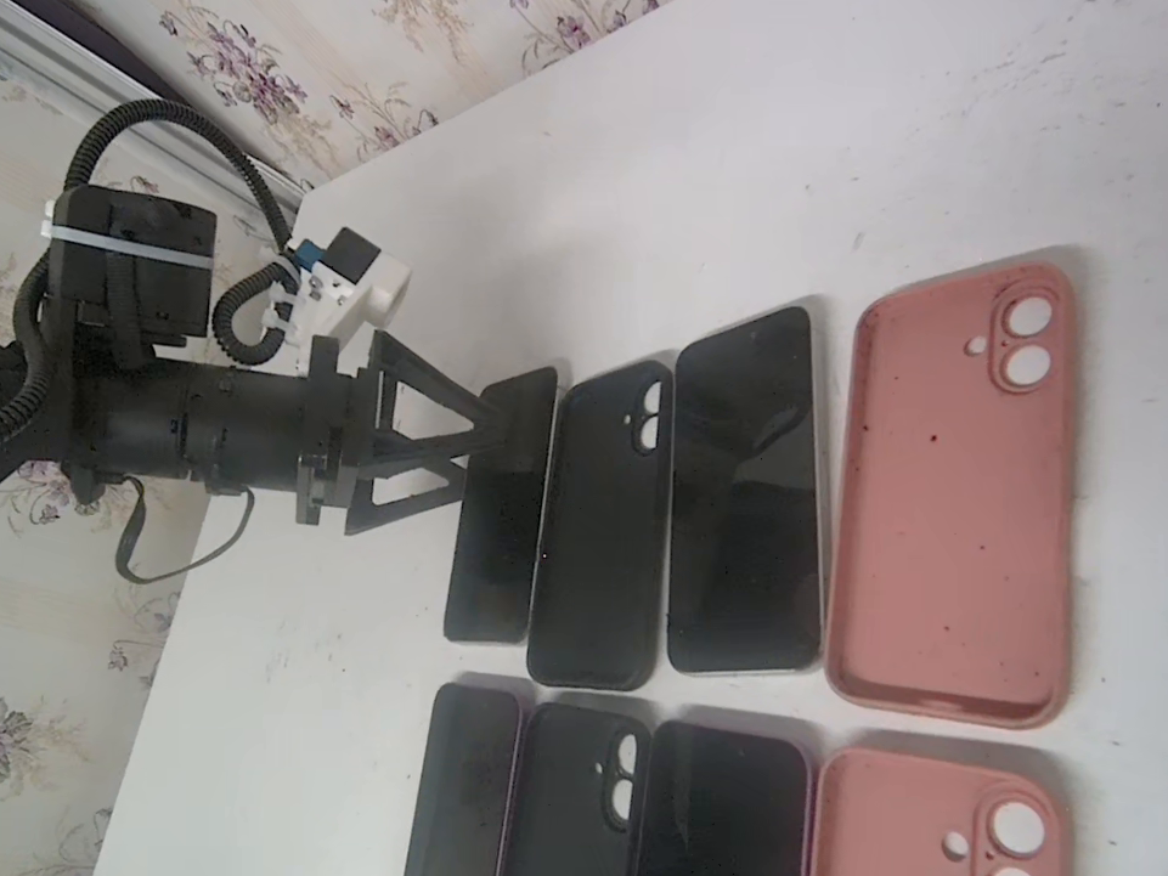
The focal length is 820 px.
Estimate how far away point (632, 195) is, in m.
0.474
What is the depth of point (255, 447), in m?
0.402
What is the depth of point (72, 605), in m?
0.775
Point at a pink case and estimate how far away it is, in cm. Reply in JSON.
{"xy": [961, 501], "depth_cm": 29.0}
